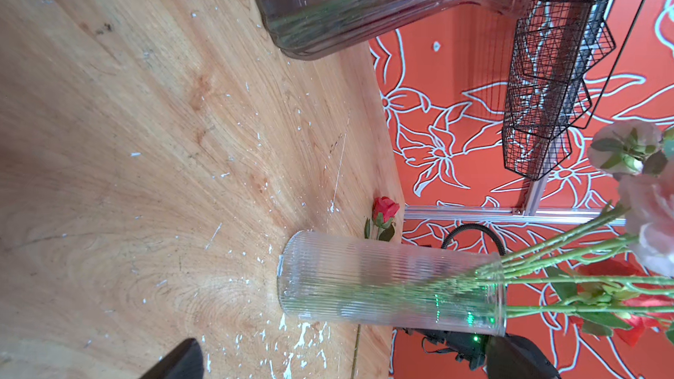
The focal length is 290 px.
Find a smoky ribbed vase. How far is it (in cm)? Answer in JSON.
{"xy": [351, 280], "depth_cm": 27.6}
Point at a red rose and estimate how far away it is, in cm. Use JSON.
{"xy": [385, 207], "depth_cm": 62.1}
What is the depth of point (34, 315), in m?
0.119
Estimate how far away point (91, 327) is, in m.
0.138
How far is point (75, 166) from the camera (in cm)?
13.3
